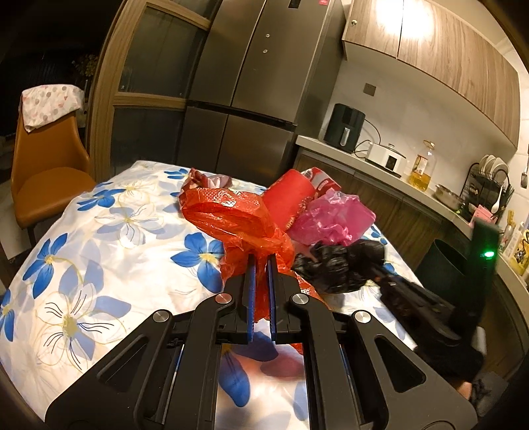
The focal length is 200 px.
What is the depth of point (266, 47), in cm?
77.4
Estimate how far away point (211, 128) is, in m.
1.056
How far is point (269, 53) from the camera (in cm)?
78.0
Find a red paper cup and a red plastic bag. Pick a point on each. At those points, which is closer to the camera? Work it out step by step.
Red paper cup: pixel (287, 197), depth ≈ 26.8 cm
Red plastic bag: pixel (237, 218), depth ≈ 10.8 cm
Comparison: 10.8 < 26.8
Closer to the camera: red plastic bag
